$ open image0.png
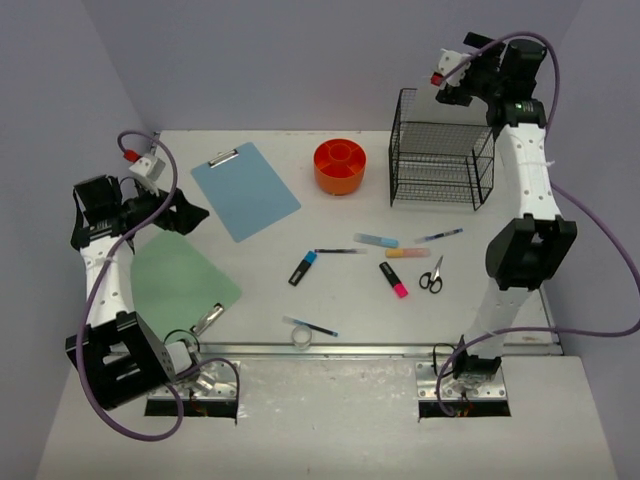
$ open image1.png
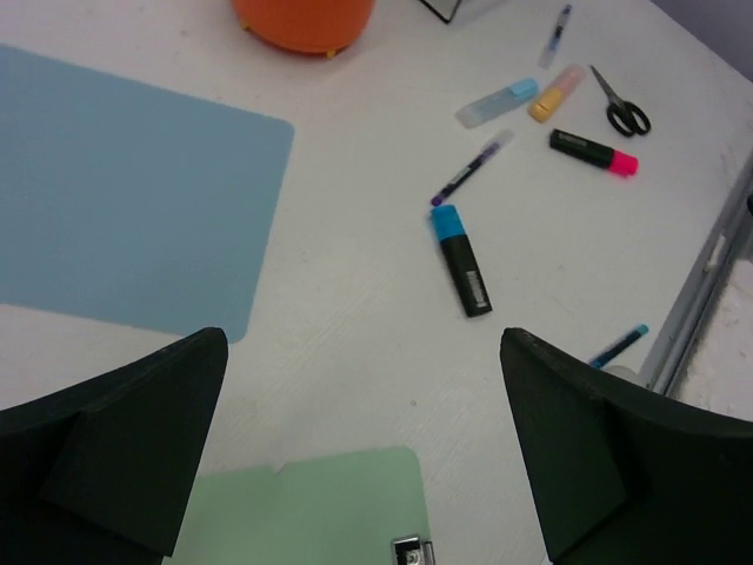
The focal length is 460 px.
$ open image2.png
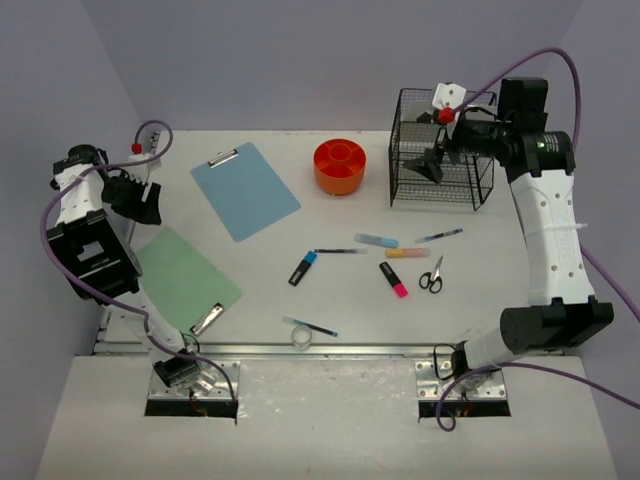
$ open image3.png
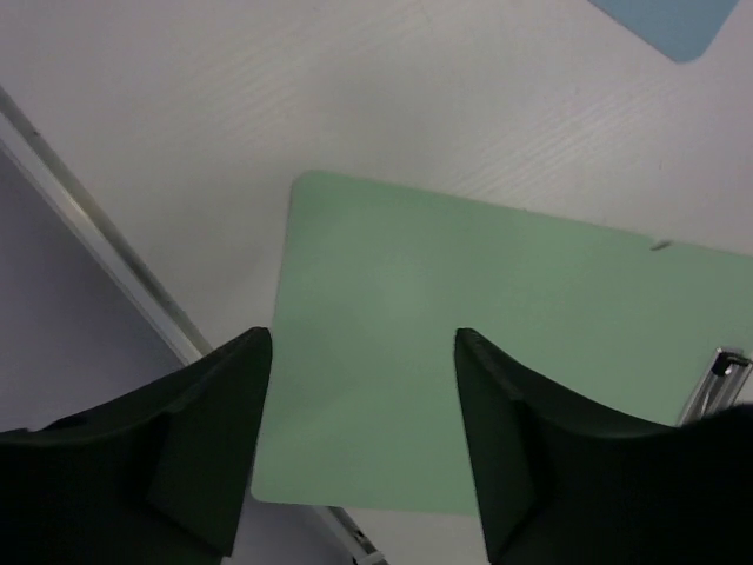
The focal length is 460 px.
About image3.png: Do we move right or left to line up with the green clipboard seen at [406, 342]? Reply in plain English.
Right for the green clipboard seen at [406, 342].
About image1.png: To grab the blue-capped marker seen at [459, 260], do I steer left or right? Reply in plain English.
From what I can see, right.
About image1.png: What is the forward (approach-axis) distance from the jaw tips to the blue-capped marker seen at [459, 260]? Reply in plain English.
19.1 cm forward.
